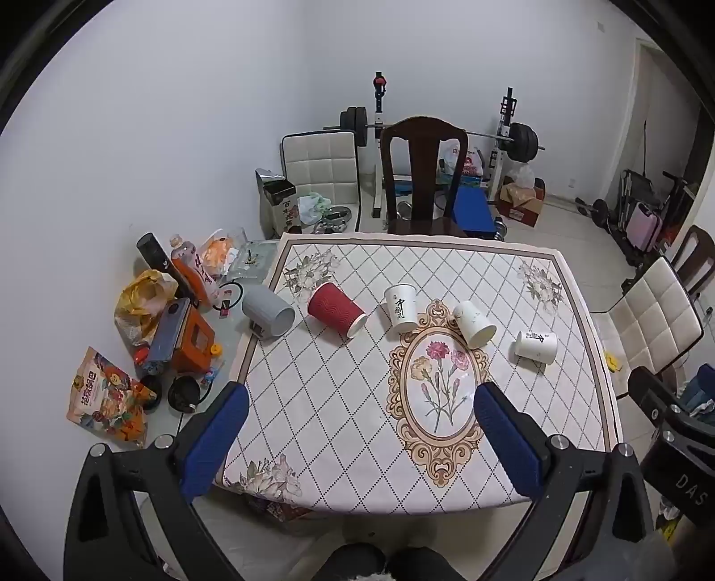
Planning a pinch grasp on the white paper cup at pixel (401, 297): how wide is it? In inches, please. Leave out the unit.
2.3

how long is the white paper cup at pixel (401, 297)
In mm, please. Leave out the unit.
104

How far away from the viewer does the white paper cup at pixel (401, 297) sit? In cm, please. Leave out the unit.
57.4

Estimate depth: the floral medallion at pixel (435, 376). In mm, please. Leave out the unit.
526

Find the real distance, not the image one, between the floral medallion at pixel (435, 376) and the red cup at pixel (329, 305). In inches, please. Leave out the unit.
10.3

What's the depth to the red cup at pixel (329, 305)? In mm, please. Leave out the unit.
560

